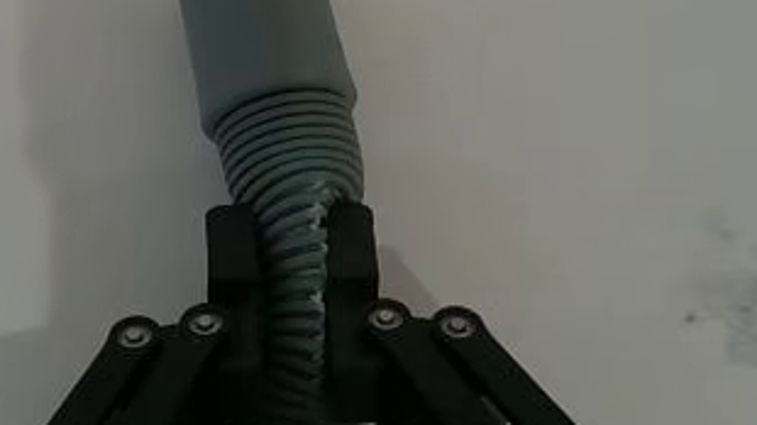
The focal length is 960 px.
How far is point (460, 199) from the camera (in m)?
0.196
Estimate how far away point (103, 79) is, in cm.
20.7
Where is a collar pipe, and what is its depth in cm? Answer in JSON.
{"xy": [257, 25], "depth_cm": 18.2}
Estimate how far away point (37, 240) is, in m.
0.195
